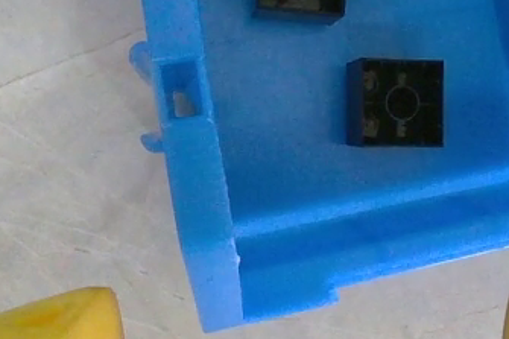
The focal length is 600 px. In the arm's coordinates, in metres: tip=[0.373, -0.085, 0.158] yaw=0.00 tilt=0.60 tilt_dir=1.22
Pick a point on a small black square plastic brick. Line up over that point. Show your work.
Small black square plastic brick: pixel (395, 96)
Spot straight below the gripper: (229, 228)
Offset right in the picture ≈ 0.059 m
Offset up in the picture ≈ 0.047 m
Picture right, in the arm's axes = (cos(yaw), sin(yaw)) = (cos(0.00), sin(0.00)) = (1.000, 0.000)
Picture up, in the arm's axes = (-sin(yaw), cos(yaw)) = (0.000, 1.000)
Move = offset right × picture right + offset up × picture up = 0.059 × (1.000, 0.000) + 0.047 × (0.000, 1.000) = (0.059, 0.047) m
Target = tip + move = (0.373, -0.085) + (0.059, 0.047) = (0.432, -0.038) m
Distance to move = √(0.059² + 0.047²) = 0.075 m
Already lined up (within 0.02 m)? 0.075 ≥ 0.02, so no
